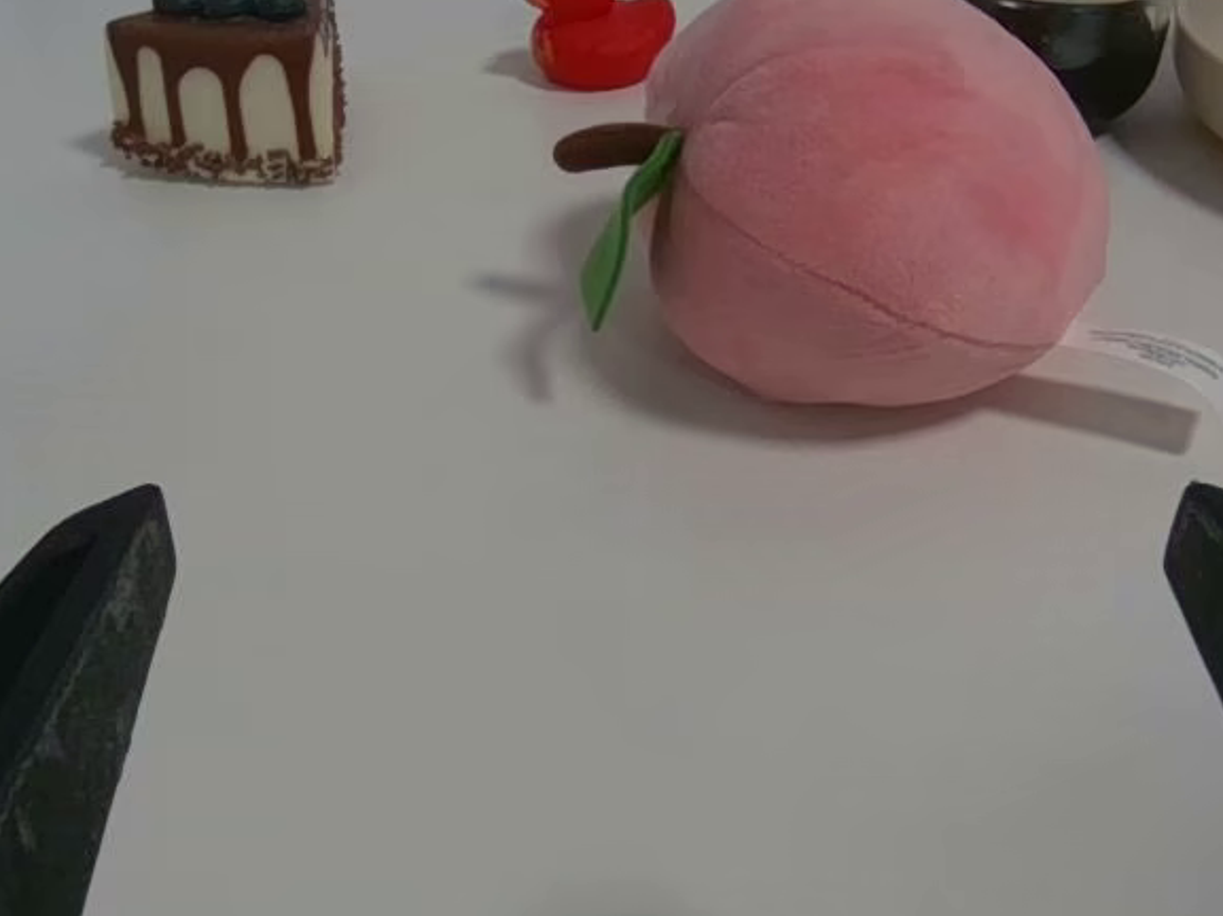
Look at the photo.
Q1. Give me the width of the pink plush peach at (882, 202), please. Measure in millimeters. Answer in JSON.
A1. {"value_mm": 96}

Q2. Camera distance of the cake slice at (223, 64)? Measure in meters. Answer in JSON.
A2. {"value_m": 0.407}

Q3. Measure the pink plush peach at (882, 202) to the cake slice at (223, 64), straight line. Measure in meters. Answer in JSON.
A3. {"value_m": 0.222}

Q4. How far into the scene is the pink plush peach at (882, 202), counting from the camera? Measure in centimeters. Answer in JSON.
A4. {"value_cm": 27.9}

